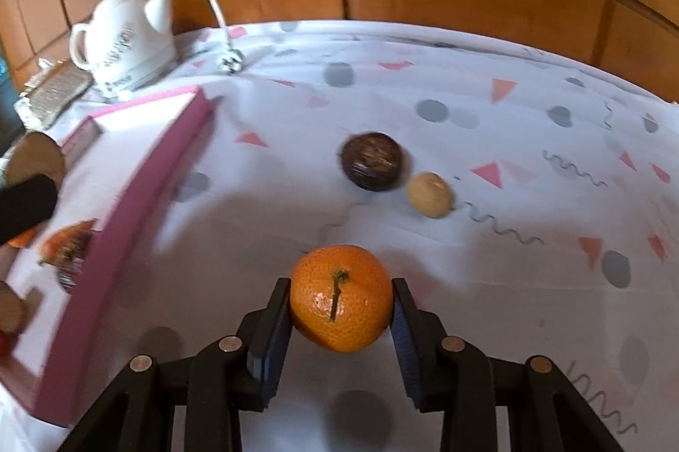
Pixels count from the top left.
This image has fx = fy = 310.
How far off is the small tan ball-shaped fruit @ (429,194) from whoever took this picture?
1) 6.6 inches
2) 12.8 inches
1) 6.6 inches
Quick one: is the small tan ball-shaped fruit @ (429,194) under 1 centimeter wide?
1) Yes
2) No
2) No
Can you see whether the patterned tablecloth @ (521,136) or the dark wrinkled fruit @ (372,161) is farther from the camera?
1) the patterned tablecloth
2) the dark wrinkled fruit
1) the patterned tablecloth
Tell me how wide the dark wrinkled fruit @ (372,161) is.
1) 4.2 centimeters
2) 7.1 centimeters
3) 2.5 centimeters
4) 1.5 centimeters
1) 4.2 centimeters
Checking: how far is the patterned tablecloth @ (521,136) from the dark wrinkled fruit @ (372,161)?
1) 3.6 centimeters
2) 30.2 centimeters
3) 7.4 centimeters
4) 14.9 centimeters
4) 14.9 centimeters
